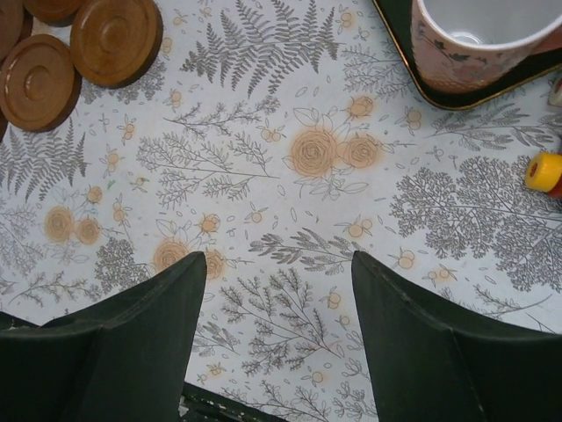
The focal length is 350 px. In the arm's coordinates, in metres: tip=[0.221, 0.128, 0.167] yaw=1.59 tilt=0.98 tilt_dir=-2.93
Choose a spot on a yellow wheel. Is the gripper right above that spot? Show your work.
Yellow wheel: at (543, 175)
Where the gripper would land: (329, 252)
Gap right in the image ≈ 0.153 m
Gap up in the image ≈ 0.054 m
Image right, in the arm's axes = (cos(yaw), sin(yaw)) = (cos(1.59), sin(1.59)) = (-0.019, 1.000)
Image up, in the arm's axes = (-sin(yaw), cos(yaw)) = (-1.000, -0.019)
Move = gap right * image right + gap up * image up = 0.153 * (-0.019, 1.000) + 0.054 * (-1.000, -0.019) = (-0.057, 0.152) m
Goal = tip + move = (0.221, 0.128) + (-0.057, 0.152) = (0.164, 0.280) m
Distance to move = sqrt((-0.057)^2 + 0.152^2) = 0.162 m
Lined up (within 0.02 m)? 0.162 >= 0.02, so no
